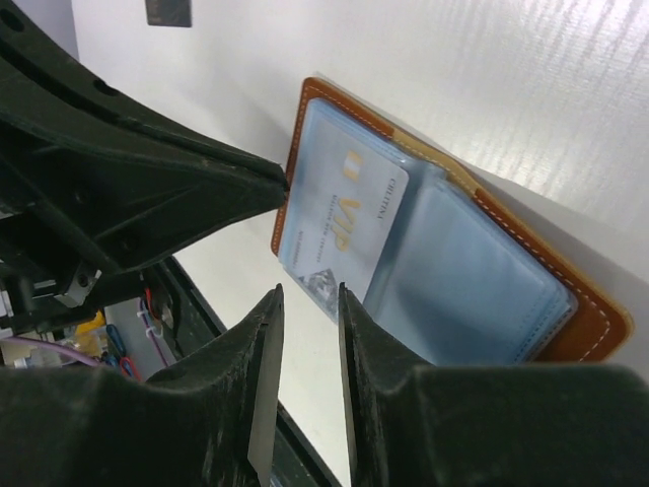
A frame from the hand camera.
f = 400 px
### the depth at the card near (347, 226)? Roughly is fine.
7 inches

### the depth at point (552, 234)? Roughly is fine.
5 inches

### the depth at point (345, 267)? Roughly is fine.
7 inches

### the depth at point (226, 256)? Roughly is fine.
12 inches

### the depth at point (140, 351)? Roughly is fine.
26 inches

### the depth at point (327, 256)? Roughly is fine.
7 inches

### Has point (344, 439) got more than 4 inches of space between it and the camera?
Yes

